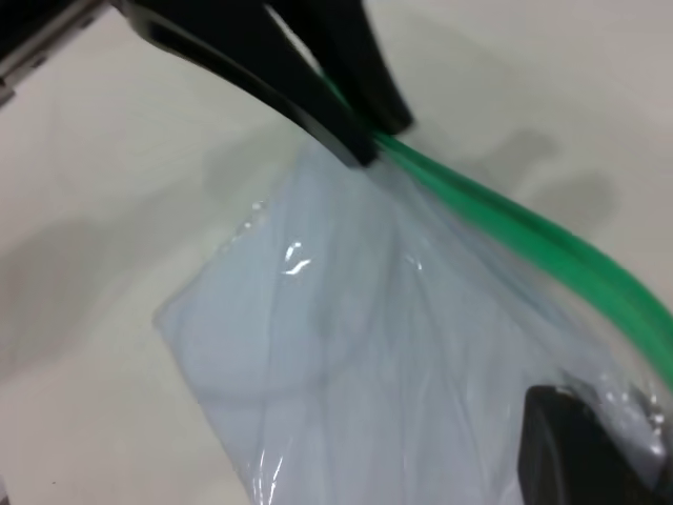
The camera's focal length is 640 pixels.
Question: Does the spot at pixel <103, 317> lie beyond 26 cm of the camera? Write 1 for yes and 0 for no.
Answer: 1

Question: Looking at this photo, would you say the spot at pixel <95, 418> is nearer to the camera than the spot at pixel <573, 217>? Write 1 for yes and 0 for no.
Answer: 0

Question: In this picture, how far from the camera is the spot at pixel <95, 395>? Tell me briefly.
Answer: I'd say 38.4 cm.

